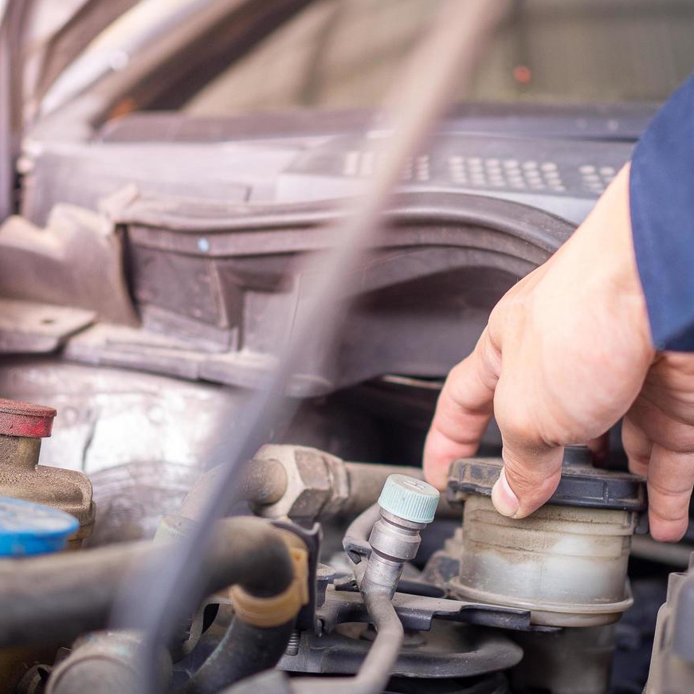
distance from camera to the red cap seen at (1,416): 46.8 cm
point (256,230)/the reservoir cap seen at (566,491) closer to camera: the reservoir cap seen at (566,491)
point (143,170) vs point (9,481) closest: point (9,481)
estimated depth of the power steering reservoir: 48.8 cm
